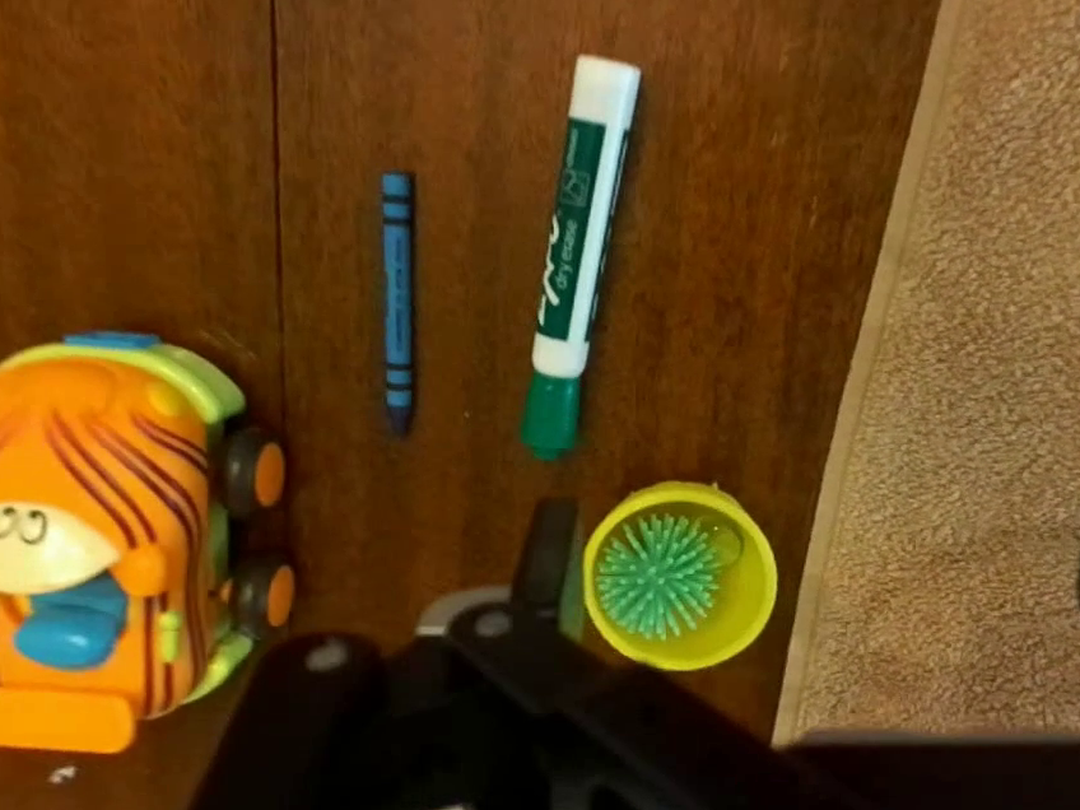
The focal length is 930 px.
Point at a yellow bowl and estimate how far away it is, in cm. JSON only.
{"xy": [738, 618], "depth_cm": 30.7}
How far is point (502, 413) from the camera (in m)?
0.311
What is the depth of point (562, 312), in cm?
28.3
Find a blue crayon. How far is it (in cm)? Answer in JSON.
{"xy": [397, 182], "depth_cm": 28.3}
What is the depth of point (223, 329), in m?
0.307
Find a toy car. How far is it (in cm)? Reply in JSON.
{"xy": [98, 465], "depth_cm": 26.2}
